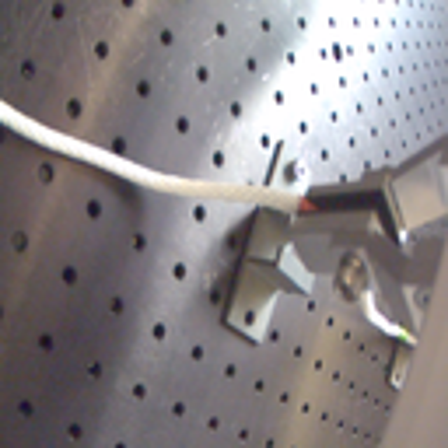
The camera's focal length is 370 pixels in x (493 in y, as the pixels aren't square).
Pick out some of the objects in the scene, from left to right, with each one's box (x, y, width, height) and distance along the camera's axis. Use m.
white cable: [0, 102, 301, 112], 0.126 m
gray metal bracket: [228, 144, 87, 199], 0.183 m

